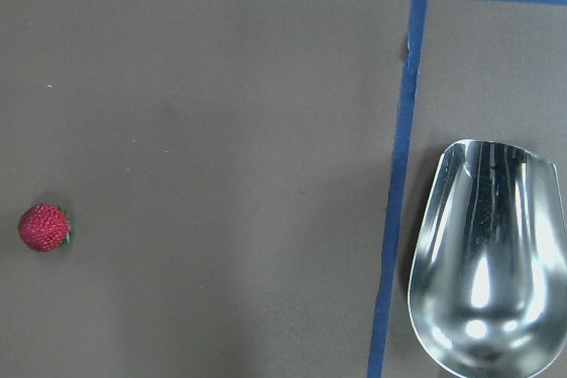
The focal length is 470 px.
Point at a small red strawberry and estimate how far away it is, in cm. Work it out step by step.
Position in the image: (42, 226)
Edge pixels: (35, 206), (53, 248)
Apparent size = sqrt((53 - 35)**2 + (248 - 206)**2) = 46 px
Physical size ~ 3.0 cm
Distance = focal length * physical size / apparent size = 470 * 3.0 / 46 = 30.7 cm
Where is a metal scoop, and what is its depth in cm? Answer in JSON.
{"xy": [489, 288], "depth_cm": 29.3}
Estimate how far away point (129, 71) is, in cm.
31.2
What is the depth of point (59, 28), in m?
0.312
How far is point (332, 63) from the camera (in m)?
0.303
